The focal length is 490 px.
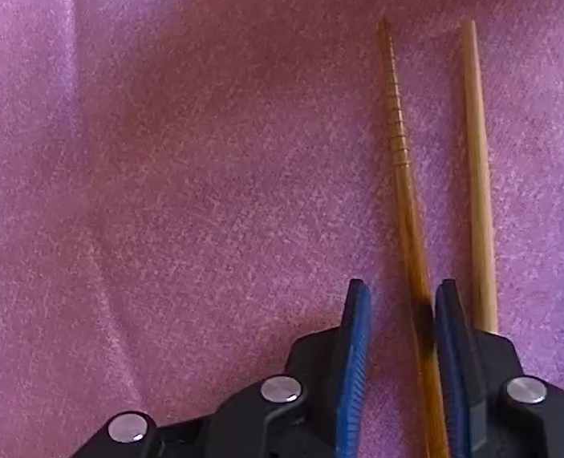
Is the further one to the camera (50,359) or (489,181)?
(50,359)

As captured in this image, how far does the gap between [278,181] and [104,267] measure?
64 millimetres

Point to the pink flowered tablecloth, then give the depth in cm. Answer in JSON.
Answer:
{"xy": [99, 131], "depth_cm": 15.4}

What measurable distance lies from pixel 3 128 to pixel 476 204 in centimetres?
16.7

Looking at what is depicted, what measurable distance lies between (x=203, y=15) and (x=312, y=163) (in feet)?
0.199

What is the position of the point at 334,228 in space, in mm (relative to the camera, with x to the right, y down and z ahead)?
(14, 0, 137)

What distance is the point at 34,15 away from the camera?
0.533 ft

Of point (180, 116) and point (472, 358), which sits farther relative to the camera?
point (180, 116)

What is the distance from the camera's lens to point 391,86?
13.1 cm

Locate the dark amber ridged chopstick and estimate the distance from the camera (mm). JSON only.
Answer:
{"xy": [404, 179], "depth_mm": 129}

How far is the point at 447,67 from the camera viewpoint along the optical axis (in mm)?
131

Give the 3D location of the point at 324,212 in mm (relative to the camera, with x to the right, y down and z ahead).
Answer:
(12, -4, 138)

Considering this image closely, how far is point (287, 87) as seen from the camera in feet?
0.461

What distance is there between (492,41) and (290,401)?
11.4 cm

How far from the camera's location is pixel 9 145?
0.163 metres

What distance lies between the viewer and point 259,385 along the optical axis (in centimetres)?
8.6

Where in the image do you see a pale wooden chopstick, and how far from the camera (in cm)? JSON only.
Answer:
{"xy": [480, 172], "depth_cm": 12.5}

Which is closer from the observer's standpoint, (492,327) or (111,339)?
(492,327)

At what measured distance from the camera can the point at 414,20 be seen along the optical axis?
0.133 m

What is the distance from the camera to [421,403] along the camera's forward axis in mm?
132
